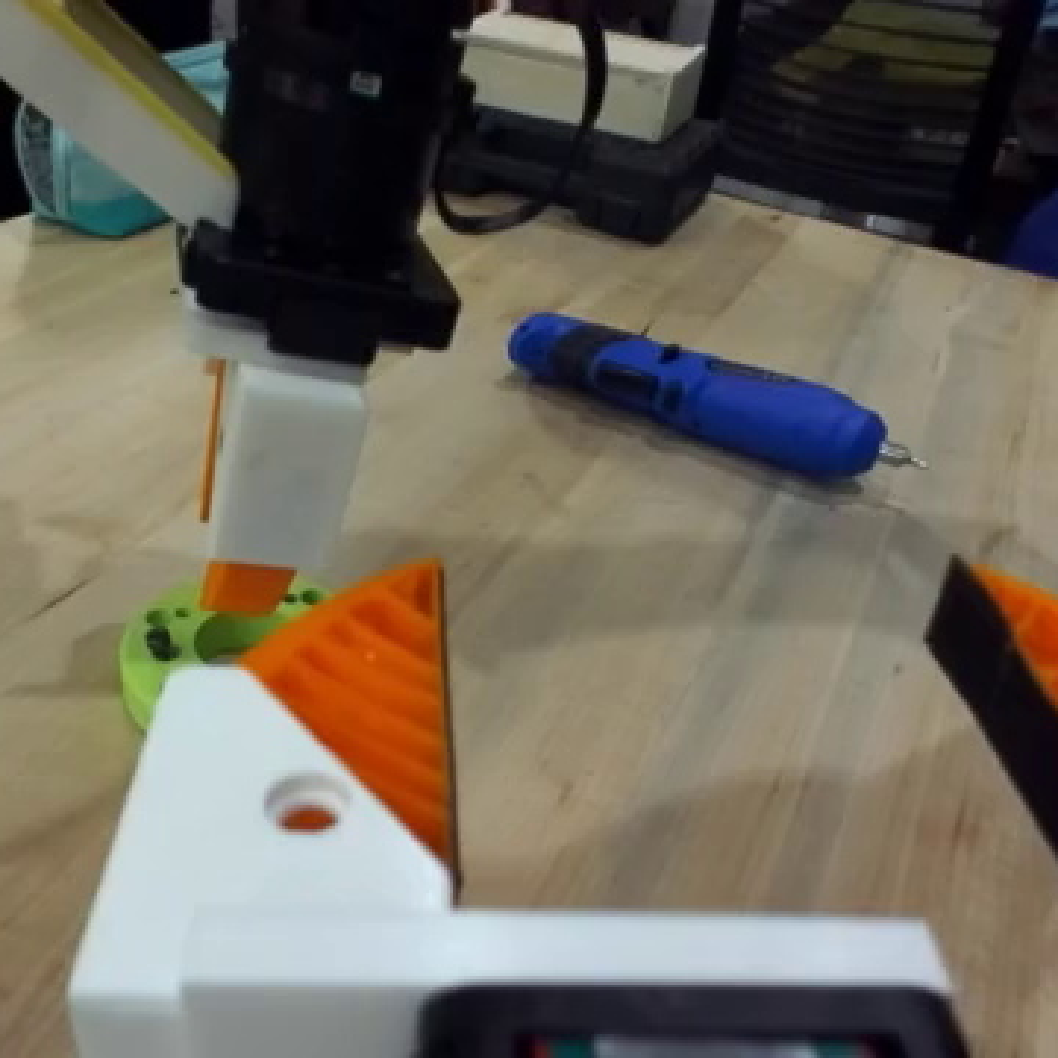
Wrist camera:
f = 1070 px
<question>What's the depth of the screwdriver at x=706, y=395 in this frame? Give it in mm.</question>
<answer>573 millimetres</answer>
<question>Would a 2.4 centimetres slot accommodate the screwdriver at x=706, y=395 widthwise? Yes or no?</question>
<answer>no</answer>
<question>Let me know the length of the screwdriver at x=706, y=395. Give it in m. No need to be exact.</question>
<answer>0.21 metres</answer>
